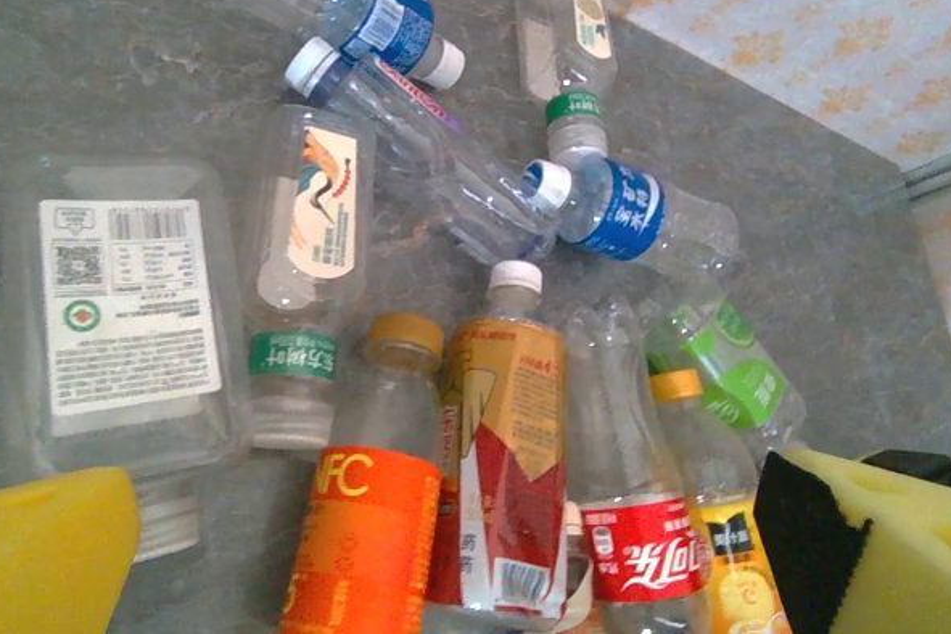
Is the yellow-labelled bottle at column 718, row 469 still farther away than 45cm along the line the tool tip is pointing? no
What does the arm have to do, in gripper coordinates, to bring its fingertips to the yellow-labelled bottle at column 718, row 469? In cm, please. Shift 16cm to the right, 21cm down and 21cm forward.
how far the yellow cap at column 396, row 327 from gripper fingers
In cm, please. I estimate 23cm.
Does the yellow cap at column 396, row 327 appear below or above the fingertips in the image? The yellow cap at column 396, row 327 appears above the fingertips in the image.
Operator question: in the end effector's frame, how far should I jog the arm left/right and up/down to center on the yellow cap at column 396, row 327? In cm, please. Aligning the claw with the yellow cap at column 396, row 327 in the gripper's frame takes 2cm to the left and 10cm down.
